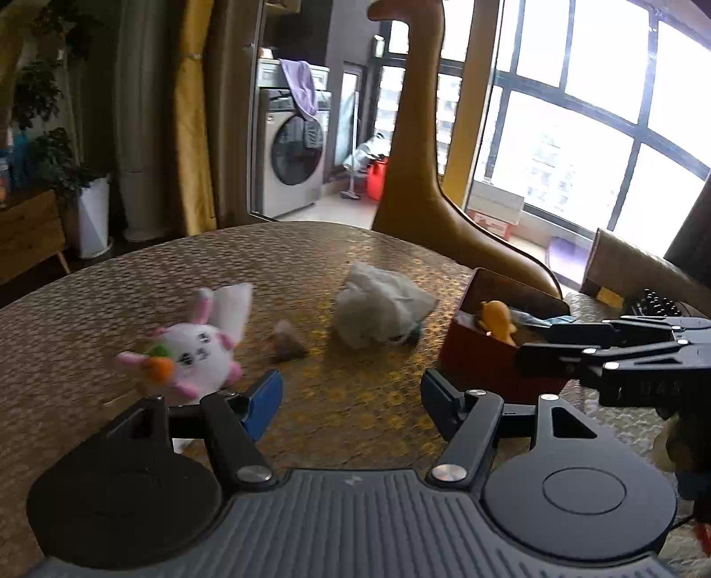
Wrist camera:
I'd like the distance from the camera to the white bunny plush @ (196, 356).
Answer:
Maybe 28.6 cm.
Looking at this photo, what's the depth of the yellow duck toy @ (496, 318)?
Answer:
The camera is 43.9 cm from the yellow duck toy @ (496, 318).
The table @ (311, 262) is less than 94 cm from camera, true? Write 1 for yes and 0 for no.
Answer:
1
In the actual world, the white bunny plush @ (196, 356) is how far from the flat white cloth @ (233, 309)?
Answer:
About 15.3 cm apart.
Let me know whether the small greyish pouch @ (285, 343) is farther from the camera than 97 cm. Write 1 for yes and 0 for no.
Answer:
0
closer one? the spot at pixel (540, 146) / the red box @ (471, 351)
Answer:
Pretty sure it's the red box @ (471, 351).
